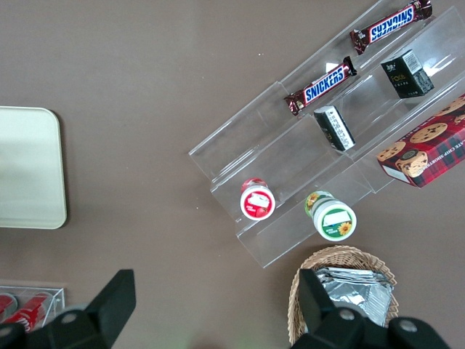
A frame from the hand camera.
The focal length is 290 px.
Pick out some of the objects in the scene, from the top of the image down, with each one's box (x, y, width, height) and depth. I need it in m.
clear plastic tiered shelf: [190, 0, 275, 267], 0.588 m
clear plastic bin: [190, 0, 240, 180], 0.589 m
clear plastic bin: [211, 7, 254, 213], 0.581 m
chocolate candy bar: [284, 57, 73, 59], 0.509 m
chocolate candy bar: [314, 106, 41, 45], 0.432 m
clear plastic bin: [236, 166, 136, 101], 0.556 m
wicker basket: [288, 245, 110, 99], 0.619 m
silver foil packet: [315, 268, 79, 58], 0.577 m

